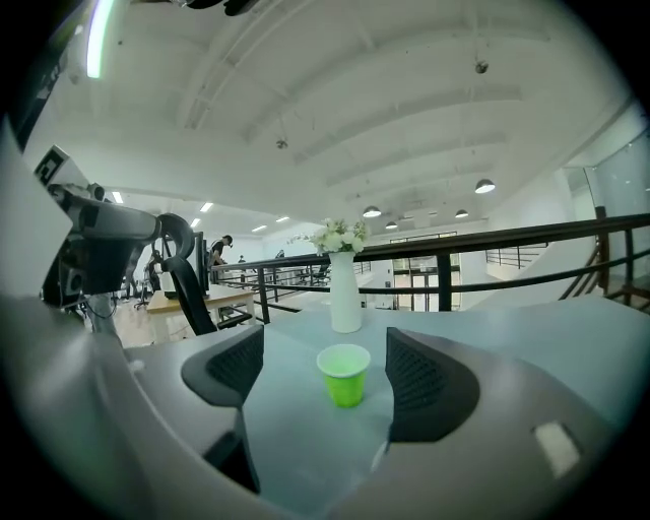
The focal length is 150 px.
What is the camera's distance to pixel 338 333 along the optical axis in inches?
16.70

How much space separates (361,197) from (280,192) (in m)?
3.322

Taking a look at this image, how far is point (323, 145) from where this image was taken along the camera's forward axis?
3.308m

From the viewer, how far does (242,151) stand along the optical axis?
267.1 centimetres

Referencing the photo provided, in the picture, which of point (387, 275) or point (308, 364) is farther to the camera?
point (387, 275)

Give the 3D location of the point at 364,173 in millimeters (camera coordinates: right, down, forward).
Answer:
(1168, -2447, 4280)

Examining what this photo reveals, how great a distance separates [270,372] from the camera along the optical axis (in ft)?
0.857

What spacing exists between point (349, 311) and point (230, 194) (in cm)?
325.5

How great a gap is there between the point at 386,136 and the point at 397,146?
20.84 inches

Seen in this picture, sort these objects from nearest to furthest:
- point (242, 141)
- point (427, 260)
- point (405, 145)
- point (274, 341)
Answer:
point (274, 341)
point (242, 141)
point (405, 145)
point (427, 260)

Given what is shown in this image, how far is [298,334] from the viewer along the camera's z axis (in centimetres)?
43.5

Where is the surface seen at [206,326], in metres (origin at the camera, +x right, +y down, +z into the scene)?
(-0.339, 0.208, 0.350)

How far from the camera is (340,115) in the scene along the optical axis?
96.26 inches

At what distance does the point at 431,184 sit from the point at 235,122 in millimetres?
5981

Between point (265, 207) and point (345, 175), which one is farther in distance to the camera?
point (345, 175)

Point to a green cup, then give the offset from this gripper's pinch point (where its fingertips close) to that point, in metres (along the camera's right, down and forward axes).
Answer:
[345,374], offset (0.032, 0.097, 0.054)

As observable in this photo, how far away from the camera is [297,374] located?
0.841 feet

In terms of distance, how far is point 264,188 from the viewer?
10.668 ft
